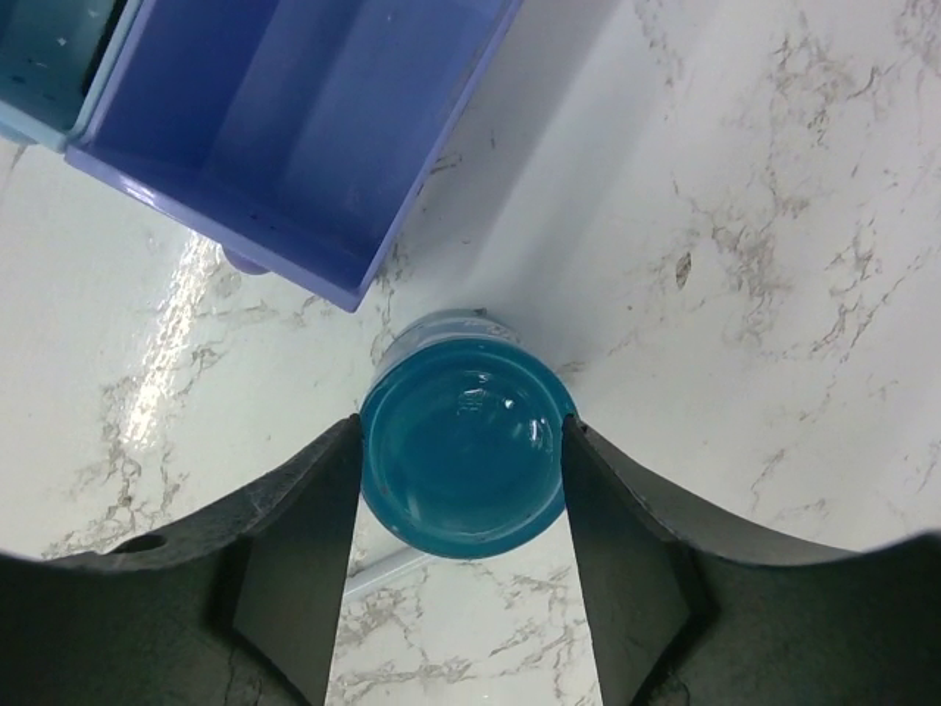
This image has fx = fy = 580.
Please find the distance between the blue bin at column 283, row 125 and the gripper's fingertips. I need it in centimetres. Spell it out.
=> thirteen centimetres
